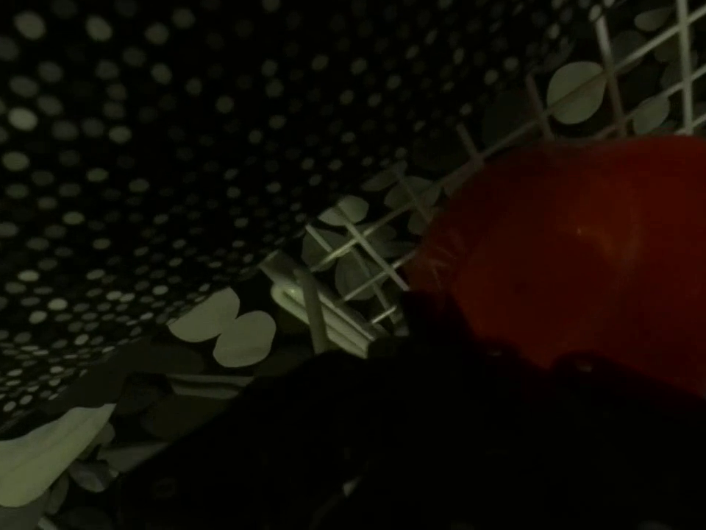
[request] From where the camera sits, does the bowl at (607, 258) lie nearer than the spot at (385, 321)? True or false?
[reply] true
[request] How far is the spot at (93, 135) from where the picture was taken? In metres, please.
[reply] Roughly 0.115 m.
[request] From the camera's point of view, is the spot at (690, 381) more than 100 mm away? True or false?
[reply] true
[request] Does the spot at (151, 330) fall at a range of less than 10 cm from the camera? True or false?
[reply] false
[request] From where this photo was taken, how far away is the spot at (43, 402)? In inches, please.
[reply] Looks like 7.8 in.
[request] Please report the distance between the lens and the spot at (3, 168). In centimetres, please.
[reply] About 11.1 cm.
